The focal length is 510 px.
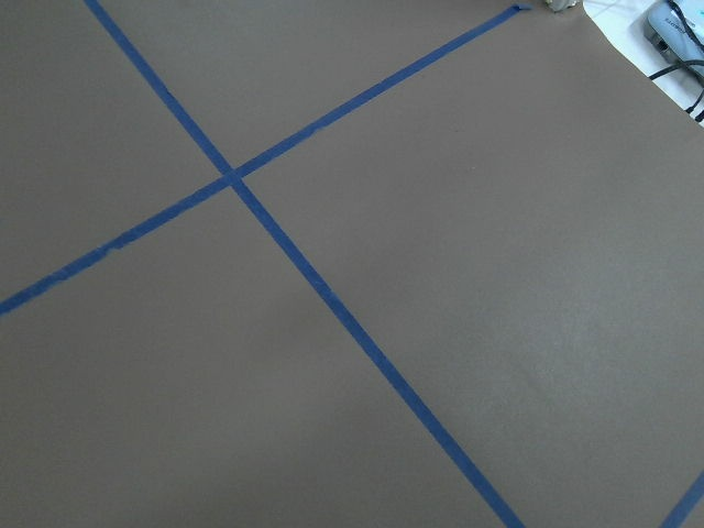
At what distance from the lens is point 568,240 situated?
0.421 metres

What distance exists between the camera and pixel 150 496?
1.016ft

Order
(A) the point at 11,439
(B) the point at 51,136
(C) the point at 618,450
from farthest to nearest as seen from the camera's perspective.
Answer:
(B) the point at 51,136, (C) the point at 618,450, (A) the point at 11,439

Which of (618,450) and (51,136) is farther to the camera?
(51,136)

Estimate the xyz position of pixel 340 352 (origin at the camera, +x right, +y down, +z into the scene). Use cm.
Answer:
(-0.9, 6.4, 35.9)

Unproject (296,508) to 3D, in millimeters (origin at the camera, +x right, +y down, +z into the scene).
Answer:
(-36, 154, 319)

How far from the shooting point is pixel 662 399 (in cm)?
38.1

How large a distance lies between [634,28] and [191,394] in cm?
71.6

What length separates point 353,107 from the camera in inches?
17.32

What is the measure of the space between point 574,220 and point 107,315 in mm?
371

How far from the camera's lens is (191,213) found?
382mm

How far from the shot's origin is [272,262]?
377 millimetres

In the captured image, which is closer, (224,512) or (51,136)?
(224,512)

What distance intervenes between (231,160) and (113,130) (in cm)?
9.4

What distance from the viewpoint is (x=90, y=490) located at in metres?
0.306

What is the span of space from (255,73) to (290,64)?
0.033 meters

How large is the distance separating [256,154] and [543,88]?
0.910 ft

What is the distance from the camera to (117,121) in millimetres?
402

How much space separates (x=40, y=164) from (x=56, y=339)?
0.137m

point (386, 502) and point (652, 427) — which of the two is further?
point (652, 427)

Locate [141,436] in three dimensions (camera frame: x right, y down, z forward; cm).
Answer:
(-13.4, 11.0, 32.1)

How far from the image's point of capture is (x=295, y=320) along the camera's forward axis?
363 mm

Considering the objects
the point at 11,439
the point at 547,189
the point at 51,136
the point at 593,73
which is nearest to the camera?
the point at 11,439
